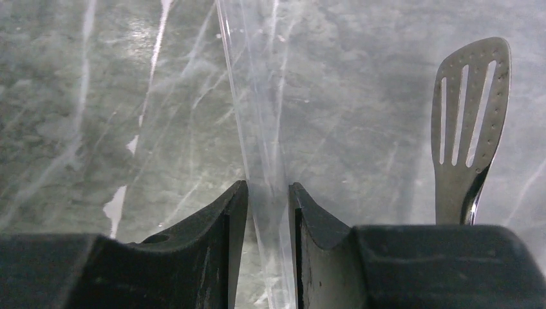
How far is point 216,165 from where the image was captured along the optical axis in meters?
0.15

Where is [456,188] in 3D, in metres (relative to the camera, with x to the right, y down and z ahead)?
(0.077, 0.015, 0.119)

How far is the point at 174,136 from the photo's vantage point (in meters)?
0.15

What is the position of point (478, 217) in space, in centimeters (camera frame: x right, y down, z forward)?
(11.2, 3.6, 15.4)

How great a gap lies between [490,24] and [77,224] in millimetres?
252

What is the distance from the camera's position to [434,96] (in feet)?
0.47

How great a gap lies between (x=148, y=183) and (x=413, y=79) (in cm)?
15.5

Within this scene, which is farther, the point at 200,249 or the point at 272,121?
the point at 272,121

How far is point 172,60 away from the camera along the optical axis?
0.491ft

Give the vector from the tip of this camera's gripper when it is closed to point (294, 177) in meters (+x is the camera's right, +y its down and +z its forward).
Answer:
(0.015, -0.005, 0.004)

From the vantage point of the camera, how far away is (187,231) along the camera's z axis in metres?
0.08

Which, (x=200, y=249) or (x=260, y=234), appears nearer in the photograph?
(x=200, y=249)

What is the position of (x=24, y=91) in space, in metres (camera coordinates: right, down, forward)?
(-0.139, -0.034, 0.152)

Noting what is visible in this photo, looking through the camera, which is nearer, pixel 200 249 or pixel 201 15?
pixel 200 249

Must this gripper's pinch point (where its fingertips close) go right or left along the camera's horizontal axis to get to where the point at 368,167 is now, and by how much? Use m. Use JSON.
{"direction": "right", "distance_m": 0.055}

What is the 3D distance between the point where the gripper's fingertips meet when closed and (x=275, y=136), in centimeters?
2.8

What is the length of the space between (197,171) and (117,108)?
5.6cm

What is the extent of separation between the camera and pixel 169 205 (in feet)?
0.51

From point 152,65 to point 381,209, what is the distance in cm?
14.7

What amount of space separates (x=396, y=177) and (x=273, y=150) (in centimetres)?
6.9

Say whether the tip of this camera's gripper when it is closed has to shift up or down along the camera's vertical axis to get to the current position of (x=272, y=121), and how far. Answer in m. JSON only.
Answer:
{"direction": "up", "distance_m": 0.036}

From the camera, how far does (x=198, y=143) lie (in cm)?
15.3

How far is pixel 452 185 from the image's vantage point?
0.12 meters

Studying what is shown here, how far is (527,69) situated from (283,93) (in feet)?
0.43

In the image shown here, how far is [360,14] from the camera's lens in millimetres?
146
